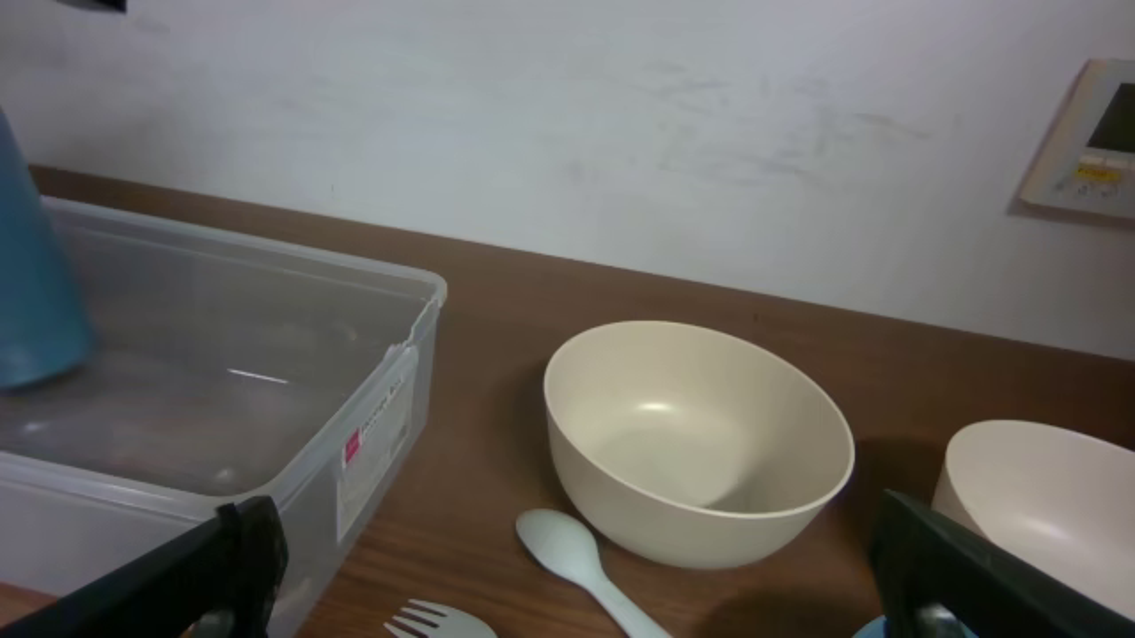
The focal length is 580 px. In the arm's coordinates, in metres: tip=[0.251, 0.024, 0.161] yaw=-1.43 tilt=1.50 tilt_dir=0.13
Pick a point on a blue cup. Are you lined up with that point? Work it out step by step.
Blue cup: at (45, 328)
Where the gripper would land, going straight down: below the picture
Error right in the picture ≈ -0.289 m
Error up in the picture ≈ 0.221 m
Picture right, in the arm's axes = (cos(yaw), sin(yaw)) = (cos(-1.43), sin(-1.43)) = (0.140, -0.990)
Picture up, in the arm's axes = (-sin(yaw), cos(yaw)) = (0.990, 0.140)
Move = error right × picture right + error up × picture up = -0.289 × (0.140, -0.990) + 0.221 × (0.990, 0.140) = (0.178, 0.317) m
Goal = tip + move = (0.251, 0.024) + (0.178, 0.317) = (0.429, 0.341) m
Distance to move = √(0.178² + 0.317²) = 0.364 m
Lined up (within 0.02 m)? 0.364 ≥ 0.02, so no
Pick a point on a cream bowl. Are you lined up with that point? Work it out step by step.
Cream bowl: at (703, 449)
Where the gripper would land, going straight down: below the picture
Error right in the picture ≈ 0.113 m
Error up in the picture ≈ 0.223 m
Picture right, in the arm's axes = (cos(yaw), sin(yaw)) = (cos(-1.43), sin(-1.43)) = (0.140, -0.990)
Picture up, in the arm's axes = (-sin(yaw), cos(yaw)) = (0.990, 0.140)
Move = error right × picture right + error up × picture up = 0.113 × (0.140, -0.990) + 0.223 × (0.990, 0.140) = (0.237, -0.081) m
Goal = tip + move = (0.251, 0.024) + (0.237, -0.081) = (0.488, -0.057) m
Distance to move = √(0.237² + (-0.081)²) = 0.250 m
Lined up (within 0.02 m)? 0.250 ≥ 0.02, so no
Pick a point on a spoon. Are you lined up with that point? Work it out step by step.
Spoon: at (557, 539)
Where the gripper would land, going straight down: below the picture
Error right in the picture ≈ 0.017 m
Error up in the picture ≈ 0.137 m
Picture right, in the arm's axes = (cos(yaw), sin(yaw)) = (cos(-1.43), sin(-1.43)) = (0.140, -0.990)
Picture up, in the arm's axes = (-sin(yaw), cos(yaw)) = (0.990, 0.140)
Move = error right × picture right + error up × picture up = 0.017 × (0.140, -0.990) + 0.137 × (0.990, 0.140) = (0.138, 0.002) m
Goal = tip + move = (0.251, 0.024) + (0.138, 0.002) = (0.389, 0.026) m
Distance to move = √(0.138² + 0.002²) = 0.138 m
Lined up (within 0.02 m)? 0.138 ≥ 0.02, so no
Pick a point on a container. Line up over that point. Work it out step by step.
Container: at (245, 396)
Where the gripper would land, going straight down: below the picture
Error right in the picture ≈ -0.184 m
Error up in the picture ≈ 0.231 m
Picture right, in the arm's axes = (cos(yaw), sin(yaw)) = (cos(-1.43), sin(-1.43)) = (0.140, -0.990)
Picture up, in the arm's axes = (-sin(yaw), cos(yaw)) = (0.990, 0.140)
Move = error right × picture right + error up × picture up = -0.184 × (0.140, -0.990) + 0.231 × (0.990, 0.140) = (0.203, 0.214) m
Goal = tip + move = (0.251, 0.024) + (0.203, 0.214) = (0.454, 0.238) m
Distance to move = √(0.203² + 0.214²) = 0.295 m
Already lined up (within 0.02 m)? 0.295 ≥ 0.02, so no
